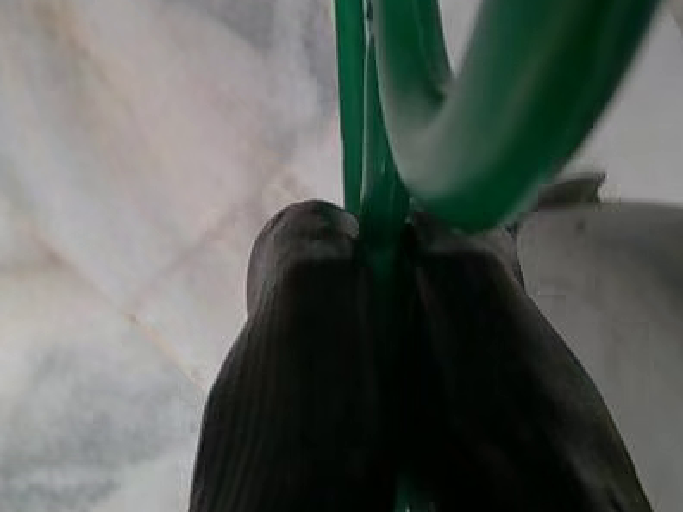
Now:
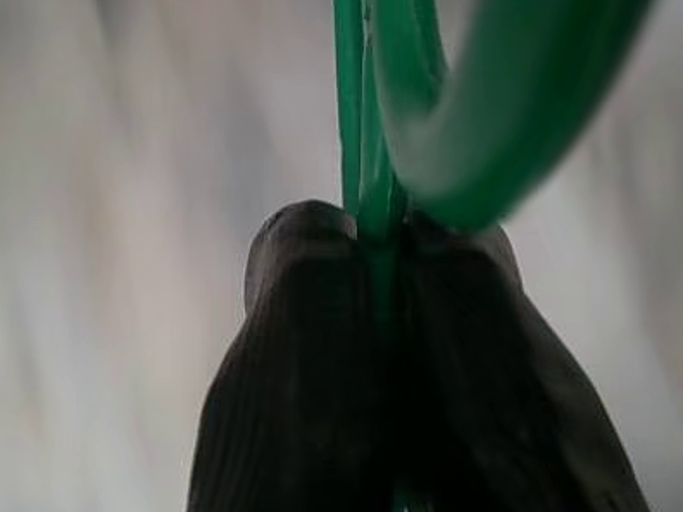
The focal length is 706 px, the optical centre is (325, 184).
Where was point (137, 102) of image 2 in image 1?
out of view
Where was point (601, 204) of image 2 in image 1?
out of view
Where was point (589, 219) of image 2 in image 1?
out of view
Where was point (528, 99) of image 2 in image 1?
moved
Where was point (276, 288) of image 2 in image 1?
on the gripper
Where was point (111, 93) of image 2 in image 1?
out of view
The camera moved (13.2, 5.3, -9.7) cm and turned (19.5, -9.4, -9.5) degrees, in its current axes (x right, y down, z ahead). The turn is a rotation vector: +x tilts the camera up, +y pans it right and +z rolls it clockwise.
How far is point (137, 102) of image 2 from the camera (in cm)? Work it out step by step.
Same point in image 1: out of view, so can't triangulate
Depth ≈ 78.3 cm
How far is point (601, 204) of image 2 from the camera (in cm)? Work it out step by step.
Same point in image 1: out of view, so can't triangulate
Depth ≈ 64.7 cm
